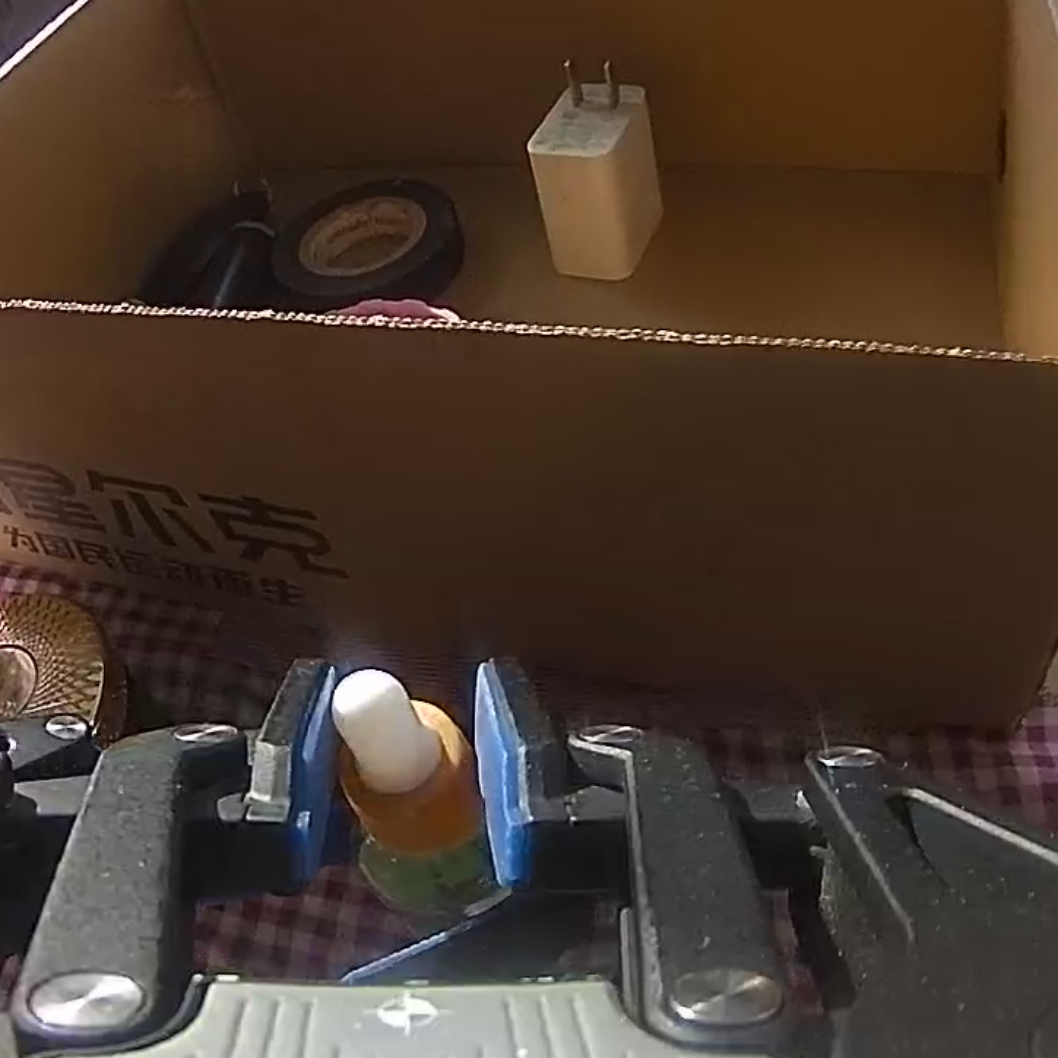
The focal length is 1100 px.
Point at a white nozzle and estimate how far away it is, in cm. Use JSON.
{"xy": [377, 715], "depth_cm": 11.9}
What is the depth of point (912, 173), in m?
0.32
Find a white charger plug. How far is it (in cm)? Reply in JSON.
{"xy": [596, 181], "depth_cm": 29.5}
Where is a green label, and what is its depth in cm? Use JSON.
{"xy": [431, 880], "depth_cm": 12.2}
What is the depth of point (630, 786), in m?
0.09
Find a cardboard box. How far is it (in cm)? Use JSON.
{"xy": [564, 539], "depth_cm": 19.2}
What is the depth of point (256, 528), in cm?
22.9
